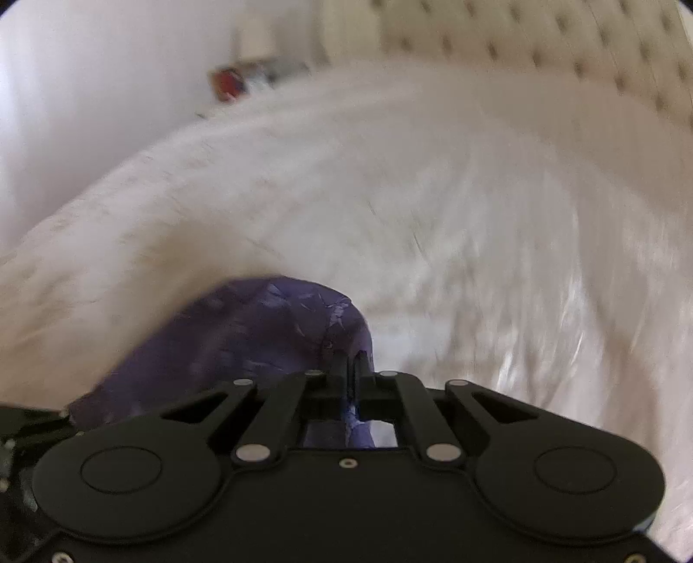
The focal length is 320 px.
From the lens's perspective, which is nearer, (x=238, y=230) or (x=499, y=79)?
(x=238, y=230)

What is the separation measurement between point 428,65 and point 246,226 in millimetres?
925

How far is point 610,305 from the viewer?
190mm

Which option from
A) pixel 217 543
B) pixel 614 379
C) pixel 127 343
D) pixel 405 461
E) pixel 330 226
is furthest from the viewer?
pixel 330 226

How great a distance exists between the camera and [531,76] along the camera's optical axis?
705mm

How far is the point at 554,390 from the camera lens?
15.4 cm

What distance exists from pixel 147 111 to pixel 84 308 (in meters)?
1.23

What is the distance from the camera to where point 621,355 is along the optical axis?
0.16 m

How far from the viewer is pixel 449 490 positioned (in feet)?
0.15

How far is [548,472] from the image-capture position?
0.151 feet

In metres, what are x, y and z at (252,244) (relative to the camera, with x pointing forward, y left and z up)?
(0.276, 0.089, 0.045)

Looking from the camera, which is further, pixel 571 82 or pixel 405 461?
pixel 571 82

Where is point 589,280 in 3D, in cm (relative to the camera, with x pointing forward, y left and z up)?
(20.9, -19.3, 1.1)

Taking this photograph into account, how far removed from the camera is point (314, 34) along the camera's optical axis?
105.8 cm

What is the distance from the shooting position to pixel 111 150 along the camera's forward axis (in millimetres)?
928

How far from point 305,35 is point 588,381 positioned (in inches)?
61.48

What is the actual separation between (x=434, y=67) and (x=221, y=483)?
43.49 inches

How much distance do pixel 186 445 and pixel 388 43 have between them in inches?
51.50

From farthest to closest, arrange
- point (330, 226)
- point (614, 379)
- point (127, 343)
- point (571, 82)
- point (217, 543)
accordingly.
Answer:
point (571, 82) > point (330, 226) > point (127, 343) > point (614, 379) > point (217, 543)

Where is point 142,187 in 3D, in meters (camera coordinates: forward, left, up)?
(0.420, 0.339, 0.172)

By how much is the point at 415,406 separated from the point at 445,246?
0.629 feet

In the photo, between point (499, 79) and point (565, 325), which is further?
point (499, 79)

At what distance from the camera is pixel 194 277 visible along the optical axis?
26.0cm
